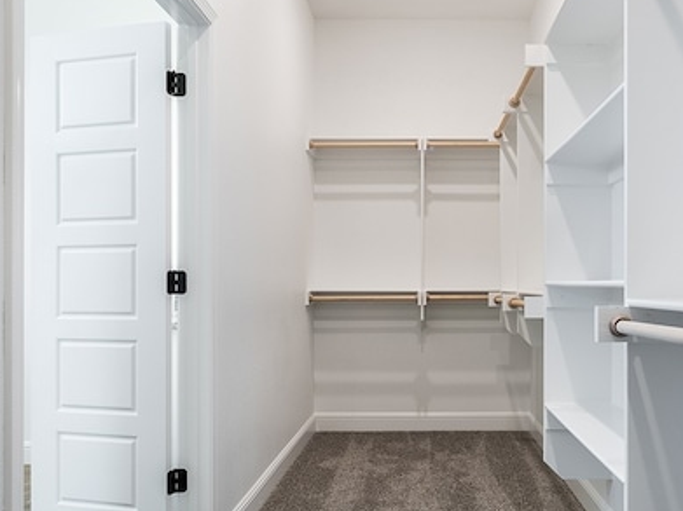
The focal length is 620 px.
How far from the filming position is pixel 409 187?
13.1ft

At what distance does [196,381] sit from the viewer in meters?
2.12

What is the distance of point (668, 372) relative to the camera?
1312 millimetres

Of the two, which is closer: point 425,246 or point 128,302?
point 128,302

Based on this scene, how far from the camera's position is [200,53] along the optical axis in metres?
2.11

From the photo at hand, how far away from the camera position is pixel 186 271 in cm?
212

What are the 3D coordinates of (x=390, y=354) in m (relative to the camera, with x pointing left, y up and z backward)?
(-0.33, -0.64, -4.00)

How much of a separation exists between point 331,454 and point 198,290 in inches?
68.9

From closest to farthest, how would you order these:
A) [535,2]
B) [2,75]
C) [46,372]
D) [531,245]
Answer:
[2,75]
[46,372]
[531,245]
[535,2]

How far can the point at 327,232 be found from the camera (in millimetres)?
4058

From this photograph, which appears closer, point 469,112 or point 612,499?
point 612,499

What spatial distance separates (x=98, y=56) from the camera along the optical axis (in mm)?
2254

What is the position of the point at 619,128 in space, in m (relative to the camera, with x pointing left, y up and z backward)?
(-0.77, 0.35, -1.61)

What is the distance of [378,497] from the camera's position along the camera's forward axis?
2741 mm

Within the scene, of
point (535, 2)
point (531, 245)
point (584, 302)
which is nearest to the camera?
point (584, 302)

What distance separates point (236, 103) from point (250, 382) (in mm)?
1112

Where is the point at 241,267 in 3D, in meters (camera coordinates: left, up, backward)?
(0.37, -0.05, -2.45)

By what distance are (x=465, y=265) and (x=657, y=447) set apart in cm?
267

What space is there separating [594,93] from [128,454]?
199 cm

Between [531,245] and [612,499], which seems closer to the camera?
[612,499]

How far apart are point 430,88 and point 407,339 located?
1645 mm

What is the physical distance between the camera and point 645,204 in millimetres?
1251

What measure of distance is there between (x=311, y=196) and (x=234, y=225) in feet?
5.53
